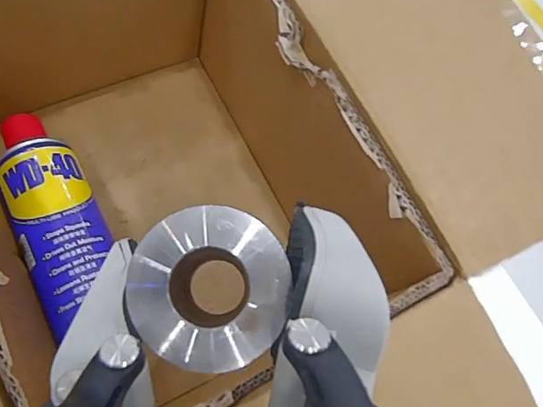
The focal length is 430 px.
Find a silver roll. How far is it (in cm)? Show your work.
Position in the image: (197, 339)
Edge pixels: (197, 372), (217, 205)
Size in the image = √((217 − 197)² + (372 − 205)²) = 168 px
Real size ≈ 4.2 cm
Distance = focal length × real size ÷ size in the image = 430 × 4.2 ÷ 168 = 10.8 cm
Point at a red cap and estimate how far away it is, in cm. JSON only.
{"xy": [20, 128], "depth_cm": 33.2}
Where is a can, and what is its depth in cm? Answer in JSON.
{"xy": [64, 239], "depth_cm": 29.5}
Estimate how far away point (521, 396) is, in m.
0.212
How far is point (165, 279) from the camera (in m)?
0.107
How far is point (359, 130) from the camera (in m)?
0.254
